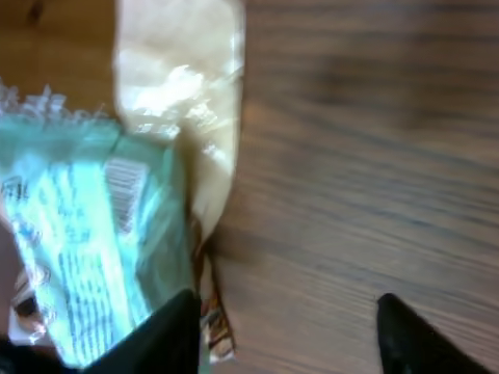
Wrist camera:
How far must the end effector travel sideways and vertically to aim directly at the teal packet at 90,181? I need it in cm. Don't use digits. seven centimetres to the left and two centimetres up
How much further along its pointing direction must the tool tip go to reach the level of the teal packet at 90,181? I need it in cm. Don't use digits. three centimetres
